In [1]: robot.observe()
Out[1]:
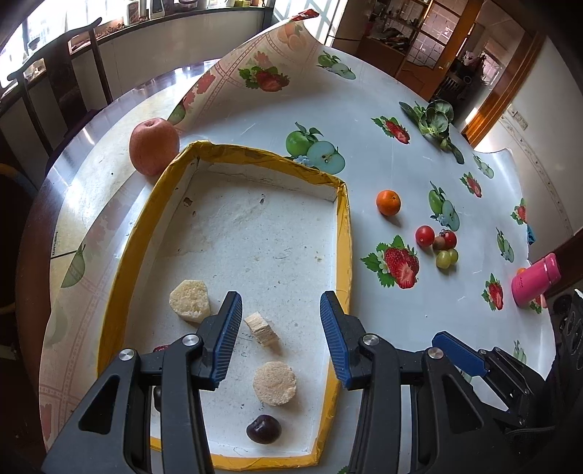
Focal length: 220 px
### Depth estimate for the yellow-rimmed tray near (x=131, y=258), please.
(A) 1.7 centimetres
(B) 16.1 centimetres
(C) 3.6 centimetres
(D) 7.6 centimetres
B

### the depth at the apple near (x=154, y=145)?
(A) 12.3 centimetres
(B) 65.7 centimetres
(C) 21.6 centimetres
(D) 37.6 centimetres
C

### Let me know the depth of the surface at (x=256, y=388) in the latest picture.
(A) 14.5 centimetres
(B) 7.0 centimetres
A

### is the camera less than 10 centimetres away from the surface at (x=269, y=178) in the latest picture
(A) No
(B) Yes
A

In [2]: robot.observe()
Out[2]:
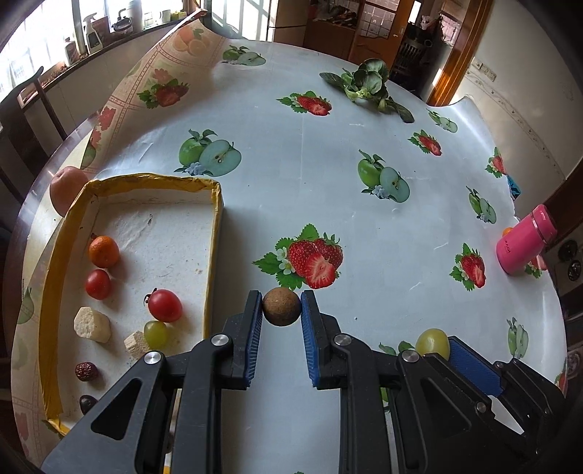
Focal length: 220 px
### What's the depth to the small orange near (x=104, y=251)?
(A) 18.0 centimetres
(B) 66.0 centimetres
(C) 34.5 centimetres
A

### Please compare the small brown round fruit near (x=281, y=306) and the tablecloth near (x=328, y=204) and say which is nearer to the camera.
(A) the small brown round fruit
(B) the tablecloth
A

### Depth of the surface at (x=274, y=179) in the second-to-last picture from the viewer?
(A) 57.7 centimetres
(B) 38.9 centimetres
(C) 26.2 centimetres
C

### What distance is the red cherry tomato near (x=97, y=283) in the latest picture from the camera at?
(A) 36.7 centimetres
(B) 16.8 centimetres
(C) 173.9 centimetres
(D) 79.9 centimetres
B

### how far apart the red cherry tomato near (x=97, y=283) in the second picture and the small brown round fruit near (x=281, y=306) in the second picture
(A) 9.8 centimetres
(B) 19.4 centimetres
B

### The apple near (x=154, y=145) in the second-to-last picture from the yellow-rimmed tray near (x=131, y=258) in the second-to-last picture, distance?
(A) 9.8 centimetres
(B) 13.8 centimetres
B

